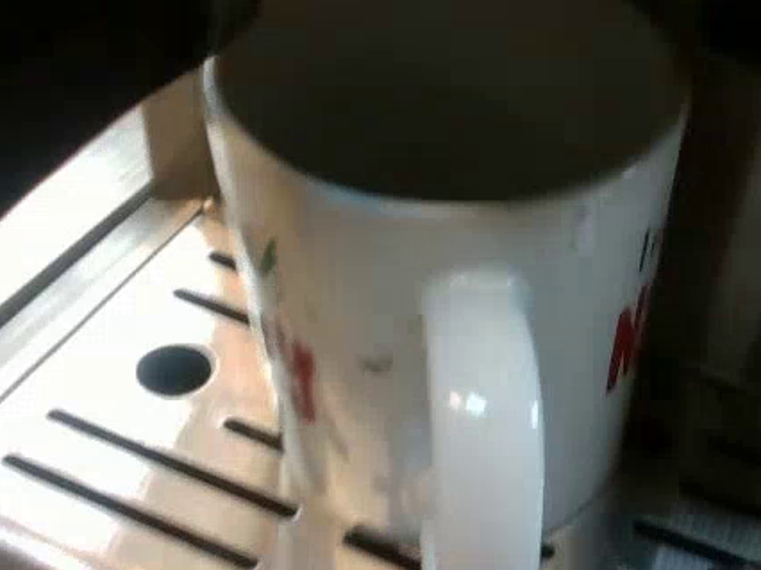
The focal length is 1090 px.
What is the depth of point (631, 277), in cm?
19.2
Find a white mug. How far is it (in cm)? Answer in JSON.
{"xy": [517, 256], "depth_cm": 17.3}
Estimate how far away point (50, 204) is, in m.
0.316
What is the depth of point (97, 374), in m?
0.267
